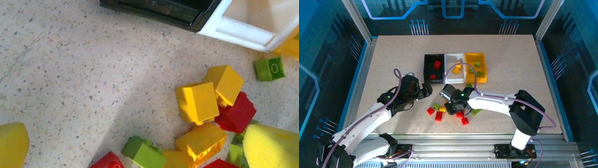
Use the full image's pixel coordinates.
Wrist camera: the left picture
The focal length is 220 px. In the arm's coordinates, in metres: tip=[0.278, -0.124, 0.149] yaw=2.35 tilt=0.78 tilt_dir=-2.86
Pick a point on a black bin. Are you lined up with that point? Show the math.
Black bin: at (149, 9)
Where the gripper would land, going straight down: (76, 113)
Gap right in the picture ~ 0.063 m
Gap up in the picture ~ 0.106 m
Picture right, in the arm's axes = (cos(yaw), sin(yaw)) = (cos(2.35), sin(2.35)) = (-0.703, 0.711)
Picture up, in the arm's axes = (-sin(yaw), cos(yaw)) = (-0.711, -0.703)
Move = gap right * picture right + gap up * picture up = 0.063 * (-0.703, 0.711) + 0.106 * (-0.711, -0.703) = (-0.120, -0.030) m
Target = tip + move = (0.278, -0.124) + (-0.120, -0.030) = (0.158, -0.154) m
Distance to move = sqrt((-0.120)**2 + (-0.030)**2) = 0.124 m
Lined up (within 0.02 m)? 0.124 >= 0.02, so no
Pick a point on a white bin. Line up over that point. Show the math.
White bin: at (245, 35)
Where the gripper would land, going straight down: (76, 113)
Gap right in the picture ~ 0.195 m
Gap up in the picture ~ 0.092 m
Picture right, in the arm's axes = (cos(yaw), sin(yaw)) = (cos(2.35), sin(2.35)) = (-0.703, 0.711)
Picture up, in the arm's axes = (-sin(yaw), cos(yaw)) = (-0.711, -0.703)
Move = gap right * picture right + gap up * picture up = 0.195 * (-0.703, 0.711) + 0.092 * (-0.711, -0.703) = (-0.202, 0.074) m
Target = tip + move = (0.278, -0.124) + (-0.202, 0.074) = (0.076, -0.050) m
Distance to move = sqrt((-0.202)**2 + 0.074**2) = 0.215 m
Already lined up (within 0.02 m)? 0.215 >= 0.02, so no
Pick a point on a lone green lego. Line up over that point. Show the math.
Lone green lego: at (269, 68)
Where the gripper would land, going straight down: (76, 113)
Gap right in the picture ~ 0.258 m
Gap up in the picture ~ 0.057 m
Picture right, in the arm's axes = (cos(yaw), sin(yaw)) = (cos(2.35), sin(2.35)) = (-0.703, 0.711)
Picture up, in the arm's axes = (-sin(yaw), cos(yaw)) = (-0.711, -0.703)
Move = gap right * picture right + gap up * picture up = 0.258 * (-0.703, 0.711) + 0.057 * (-0.711, -0.703) = (-0.222, 0.143) m
Target = tip + move = (0.278, -0.124) + (-0.222, 0.143) = (0.056, 0.019) m
Distance to move = sqrt((-0.222)**2 + 0.143**2) = 0.264 m
Already lined up (within 0.02 m)? 0.264 >= 0.02, so no
